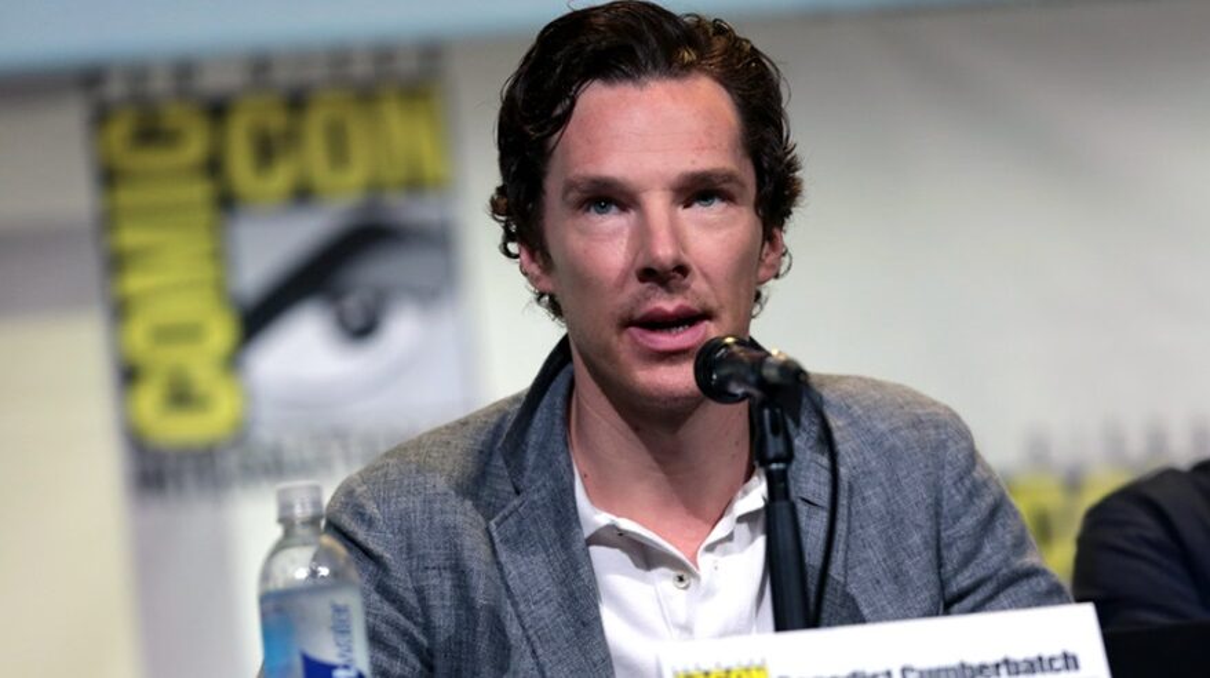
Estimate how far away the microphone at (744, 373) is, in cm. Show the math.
Opposite edges: (694, 373), (808, 374)
Physical size parallel to the image plane ≈ 5.9 cm
Size in pixels = √((808 - 694)² + (374 - 373)²) = 114 px
Focal length ≈ 7430 px
Depth = focal length · physical size / size in pixels = 7430 · 5.9 / 114 = 384.5 cm
